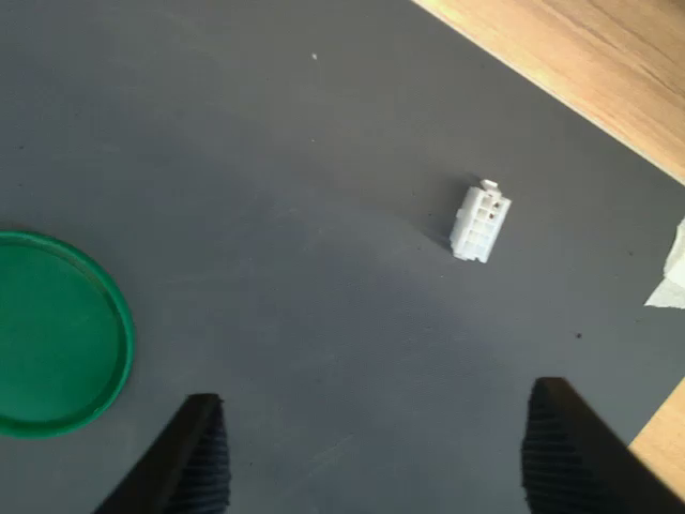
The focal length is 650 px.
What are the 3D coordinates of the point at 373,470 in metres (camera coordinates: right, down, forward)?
(0.013, 0.092, 0.282)

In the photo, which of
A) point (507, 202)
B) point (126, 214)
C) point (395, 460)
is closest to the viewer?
point (507, 202)

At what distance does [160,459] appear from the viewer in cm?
13.5

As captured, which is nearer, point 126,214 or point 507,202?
point 507,202

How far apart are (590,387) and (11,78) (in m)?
0.260

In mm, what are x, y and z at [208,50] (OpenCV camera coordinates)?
(-50, -77, 245)

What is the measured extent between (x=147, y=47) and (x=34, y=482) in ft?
0.623

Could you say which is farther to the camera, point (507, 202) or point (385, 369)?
point (385, 369)

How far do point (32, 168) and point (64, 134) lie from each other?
1.9cm

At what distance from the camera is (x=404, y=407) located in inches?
10.84

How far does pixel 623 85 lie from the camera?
24.8 centimetres

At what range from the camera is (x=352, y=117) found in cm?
25.0

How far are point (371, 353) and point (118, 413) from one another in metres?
0.110

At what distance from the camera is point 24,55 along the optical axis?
9.68 inches

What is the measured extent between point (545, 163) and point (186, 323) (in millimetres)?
157

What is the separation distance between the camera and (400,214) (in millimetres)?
258

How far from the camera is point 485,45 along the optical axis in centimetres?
24.5

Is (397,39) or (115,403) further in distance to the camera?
(115,403)

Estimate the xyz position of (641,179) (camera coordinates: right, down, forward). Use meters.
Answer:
(0.116, -0.030, 0.254)

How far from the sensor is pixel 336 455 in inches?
11.04

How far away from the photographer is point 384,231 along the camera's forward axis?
0.259m

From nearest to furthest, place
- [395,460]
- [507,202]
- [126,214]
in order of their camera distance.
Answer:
1. [507,202]
2. [126,214]
3. [395,460]

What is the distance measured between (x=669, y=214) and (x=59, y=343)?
249 mm
